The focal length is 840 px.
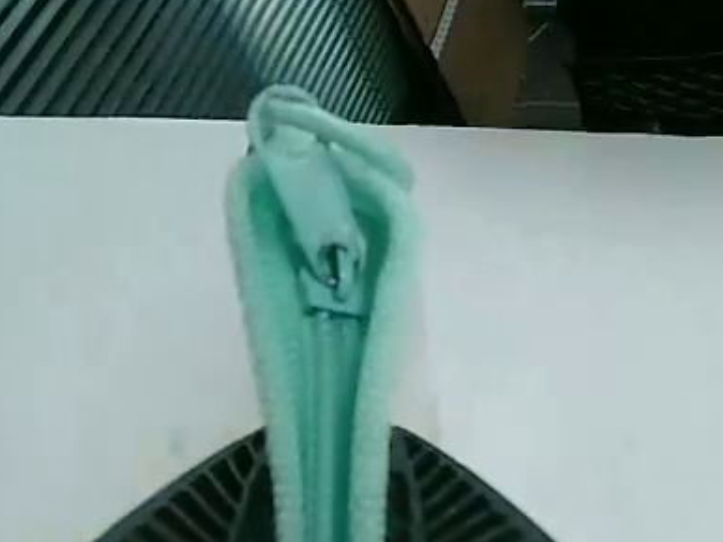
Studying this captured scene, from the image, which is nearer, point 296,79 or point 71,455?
point 71,455

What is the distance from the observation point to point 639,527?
12.83 inches

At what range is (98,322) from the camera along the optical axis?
49.2 centimetres

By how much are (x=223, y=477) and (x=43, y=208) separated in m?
0.495

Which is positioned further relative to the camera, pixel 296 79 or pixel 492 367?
pixel 296 79

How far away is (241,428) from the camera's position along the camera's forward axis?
0.416m

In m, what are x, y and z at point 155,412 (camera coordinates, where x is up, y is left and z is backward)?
(-0.074, 0.108, -0.441)

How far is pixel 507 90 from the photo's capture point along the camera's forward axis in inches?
55.69

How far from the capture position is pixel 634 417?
1.154ft

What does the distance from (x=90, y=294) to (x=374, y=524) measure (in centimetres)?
42.3

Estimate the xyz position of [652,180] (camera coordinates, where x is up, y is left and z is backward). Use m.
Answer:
(0.044, -0.143, -0.417)

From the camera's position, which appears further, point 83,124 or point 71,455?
point 83,124

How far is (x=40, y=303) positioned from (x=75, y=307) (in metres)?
0.029

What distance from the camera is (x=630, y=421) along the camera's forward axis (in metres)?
0.352

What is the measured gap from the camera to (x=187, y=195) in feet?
1.728

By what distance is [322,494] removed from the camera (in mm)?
124

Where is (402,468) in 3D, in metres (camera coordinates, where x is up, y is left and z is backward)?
(-0.029, -0.006, -0.121)

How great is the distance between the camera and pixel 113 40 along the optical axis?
88.0cm

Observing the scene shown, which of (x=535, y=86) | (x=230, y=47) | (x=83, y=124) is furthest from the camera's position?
(x=535, y=86)

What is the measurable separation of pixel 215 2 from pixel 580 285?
0.733m

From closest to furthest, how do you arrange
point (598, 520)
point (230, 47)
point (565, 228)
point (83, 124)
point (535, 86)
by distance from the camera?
1. point (598, 520)
2. point (565, 228)
3. point (83, 124)
4. point (230, 47)
5. point (535, 86)

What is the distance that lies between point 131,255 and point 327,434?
41.1cm

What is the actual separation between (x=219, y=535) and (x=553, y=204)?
1.153 ft
